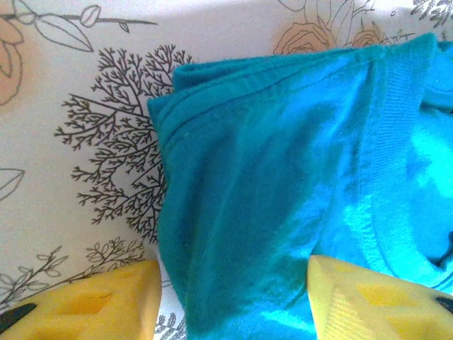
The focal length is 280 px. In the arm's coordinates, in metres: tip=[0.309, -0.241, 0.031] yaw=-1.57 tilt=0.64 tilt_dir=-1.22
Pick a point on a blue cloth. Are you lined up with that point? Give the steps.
Blue cloth: at (299, 156)
Where the gripper would land, going straight down: (234, 271)
Gap right in the image ≈ 0.022 m
Gap up in the image ≈ 0.038 m
Image right, in the arm's axes = (cos(yaw), sin(yaw)) = (cos(-1.57), sin(-1.57)) = (0.001, -1.000)
Image up, in the arm's axes = (-sin(yaw), cos(yaw)) = (1.000, 0.001)
Move = gap right · image right + gap up · image up = 0.022 · (0.001, -1.000) + 0.038 · (1.000, 0.001) = (0.038, -0.022) m
New position = tip + move = (0.309, -0.241) + (0.038, -0.022) = (0.347, -0.263) m
Distance to move = √(0.038² + (-0.022)²) = 0.044 m
Lined up (within 0.02 m)? 0.044 ≥ 0.02, so no
